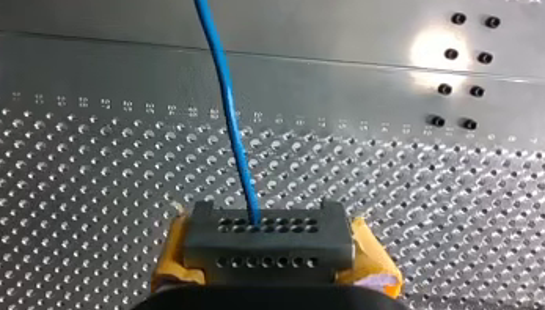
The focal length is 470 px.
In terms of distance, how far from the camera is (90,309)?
0.493 meters

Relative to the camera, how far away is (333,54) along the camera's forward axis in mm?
425

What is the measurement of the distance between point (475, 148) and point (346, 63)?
149 mm

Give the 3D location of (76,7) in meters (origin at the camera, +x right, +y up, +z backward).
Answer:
(-0.169, 0.127, -0.407)

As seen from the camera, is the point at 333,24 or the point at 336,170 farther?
the point at 336,170

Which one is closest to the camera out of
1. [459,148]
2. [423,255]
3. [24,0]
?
[24,0]

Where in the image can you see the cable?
(222,76)

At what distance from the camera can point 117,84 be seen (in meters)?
0.427

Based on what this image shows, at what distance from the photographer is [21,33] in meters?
0.414

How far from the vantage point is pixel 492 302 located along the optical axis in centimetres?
50.3

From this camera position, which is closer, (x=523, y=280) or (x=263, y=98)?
(x=263, y=98)

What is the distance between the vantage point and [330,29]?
1.374 ft

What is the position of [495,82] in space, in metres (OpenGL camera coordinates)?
(0.201, 0.065, -0.436)

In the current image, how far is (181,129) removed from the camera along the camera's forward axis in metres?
0.442

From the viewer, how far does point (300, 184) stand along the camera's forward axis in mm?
459

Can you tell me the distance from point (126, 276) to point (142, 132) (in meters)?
0.155

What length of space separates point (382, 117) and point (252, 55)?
0.436 feet

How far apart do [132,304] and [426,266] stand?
1.012 feet
